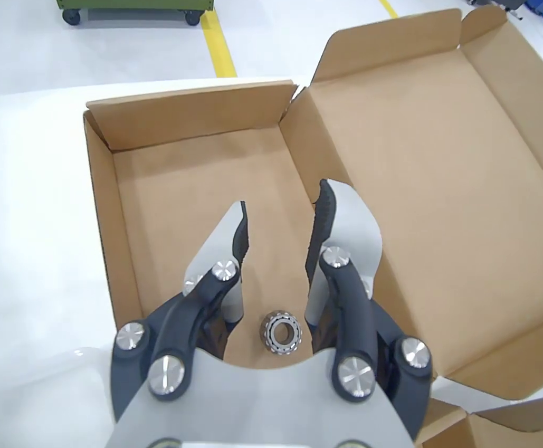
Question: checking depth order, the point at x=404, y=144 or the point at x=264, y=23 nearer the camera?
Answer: The point at x=404, y=144.

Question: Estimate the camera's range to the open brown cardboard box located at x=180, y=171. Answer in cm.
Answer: About 27.0 centimetres.

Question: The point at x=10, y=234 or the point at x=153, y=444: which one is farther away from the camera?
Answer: The point at x=10, y=234.

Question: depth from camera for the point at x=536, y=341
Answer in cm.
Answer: About 19.6 centimetres.

